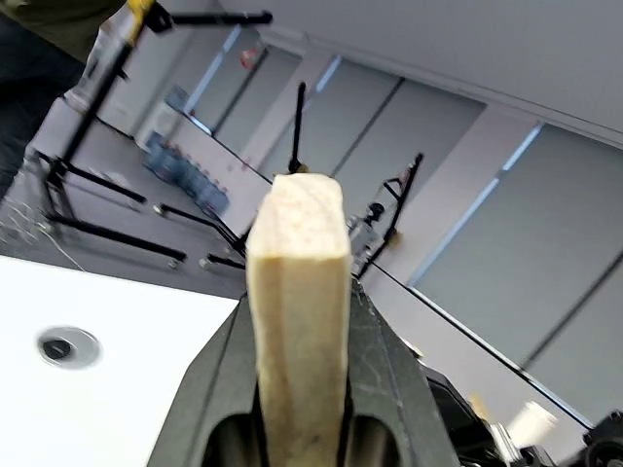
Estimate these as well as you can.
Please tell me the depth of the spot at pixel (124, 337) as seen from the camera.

I'd say 349 millimeters.

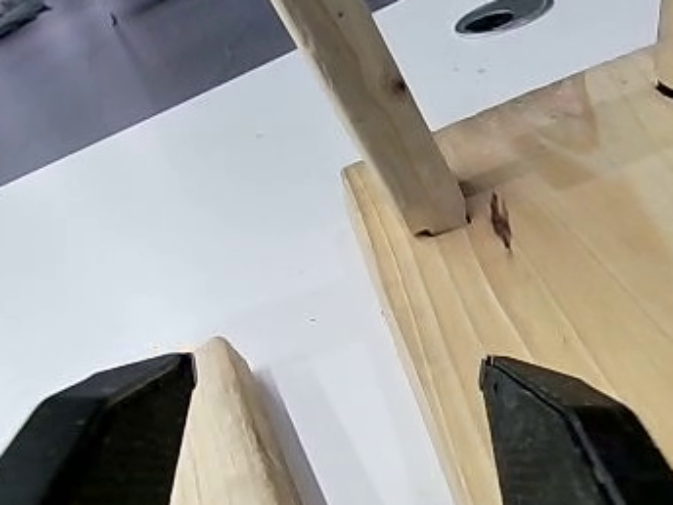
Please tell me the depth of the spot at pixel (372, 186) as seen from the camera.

I'd say 212 millimeters.

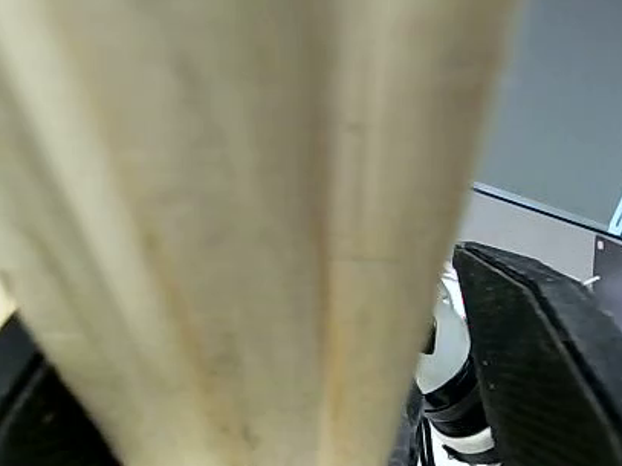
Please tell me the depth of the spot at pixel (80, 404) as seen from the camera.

I'd say 62 millimeters.

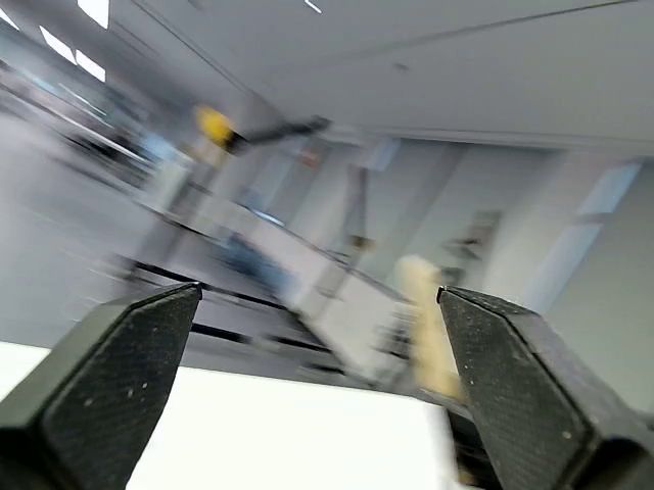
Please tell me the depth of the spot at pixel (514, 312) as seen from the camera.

I'd say 71 millimeters.

